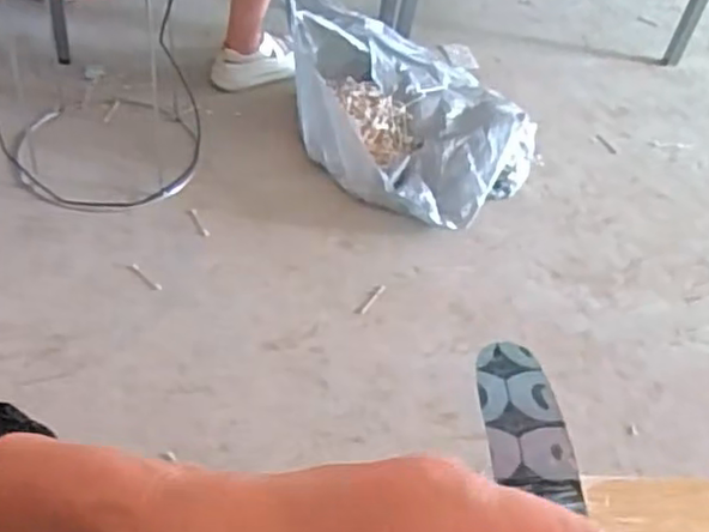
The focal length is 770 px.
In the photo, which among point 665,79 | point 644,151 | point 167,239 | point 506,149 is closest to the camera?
point 167,239

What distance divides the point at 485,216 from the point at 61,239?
78.8 cm

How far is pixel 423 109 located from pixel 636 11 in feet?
3.175

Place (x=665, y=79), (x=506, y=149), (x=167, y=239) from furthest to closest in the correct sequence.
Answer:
(x=665, y=79) > (x=506, y=149) > (x=167, y=239)

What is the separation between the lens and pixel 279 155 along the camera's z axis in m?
1.596

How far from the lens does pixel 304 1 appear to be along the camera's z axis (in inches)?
60.58

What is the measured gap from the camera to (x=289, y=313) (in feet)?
4.243

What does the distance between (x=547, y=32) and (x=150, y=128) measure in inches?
45.33

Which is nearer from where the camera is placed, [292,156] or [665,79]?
[292,156]

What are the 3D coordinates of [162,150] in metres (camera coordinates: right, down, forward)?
(-0.382, -0.229, 1.519)

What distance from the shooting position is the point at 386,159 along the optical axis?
1.551 m

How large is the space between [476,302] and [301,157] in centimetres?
48.9

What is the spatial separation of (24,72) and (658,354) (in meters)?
1.369

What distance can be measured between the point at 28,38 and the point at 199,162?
21.15 inches

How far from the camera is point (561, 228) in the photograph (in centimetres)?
152.4

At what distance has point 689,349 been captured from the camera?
1.347 meters

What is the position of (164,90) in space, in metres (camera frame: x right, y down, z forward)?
(-0.410, -0.378, 1.649)

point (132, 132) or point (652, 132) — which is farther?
point (652, 132)

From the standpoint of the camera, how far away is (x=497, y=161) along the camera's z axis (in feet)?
4.986

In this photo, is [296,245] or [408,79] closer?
[296,245]

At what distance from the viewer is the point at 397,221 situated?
58.54 inches

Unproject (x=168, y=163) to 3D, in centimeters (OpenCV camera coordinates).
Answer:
(-36.0, -19.8, 147.7)

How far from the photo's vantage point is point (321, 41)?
1.604 metres
